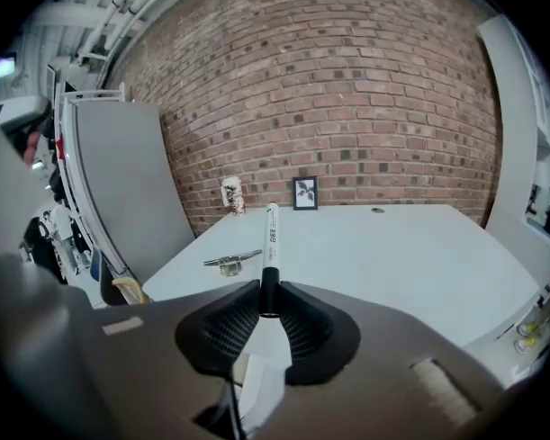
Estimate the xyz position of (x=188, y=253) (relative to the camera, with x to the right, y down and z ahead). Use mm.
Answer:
(-299, 118, 419)

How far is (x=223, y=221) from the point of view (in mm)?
616

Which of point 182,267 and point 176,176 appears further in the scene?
point 176,176

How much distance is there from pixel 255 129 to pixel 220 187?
36.9 centimetres

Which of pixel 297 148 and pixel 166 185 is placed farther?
pixel 166 185

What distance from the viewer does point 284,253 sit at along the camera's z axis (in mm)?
366

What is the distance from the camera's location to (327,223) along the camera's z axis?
47.4 cm

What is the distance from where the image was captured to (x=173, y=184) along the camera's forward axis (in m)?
0.70

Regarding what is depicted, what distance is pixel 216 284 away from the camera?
0.29 metres

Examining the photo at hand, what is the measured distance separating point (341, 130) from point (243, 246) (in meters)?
0.58

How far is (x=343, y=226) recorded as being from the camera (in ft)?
1.44

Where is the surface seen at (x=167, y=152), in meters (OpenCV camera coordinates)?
(-0.708, -0.446, 0.698)

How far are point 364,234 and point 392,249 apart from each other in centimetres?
9.6

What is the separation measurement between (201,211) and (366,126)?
1.02 metres

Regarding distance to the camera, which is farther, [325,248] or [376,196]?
[376,196]

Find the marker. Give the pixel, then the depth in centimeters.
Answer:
(270, 237), 14.0 centimeters

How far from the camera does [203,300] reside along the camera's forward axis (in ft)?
0.23

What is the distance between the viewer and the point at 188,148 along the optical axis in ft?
2.15
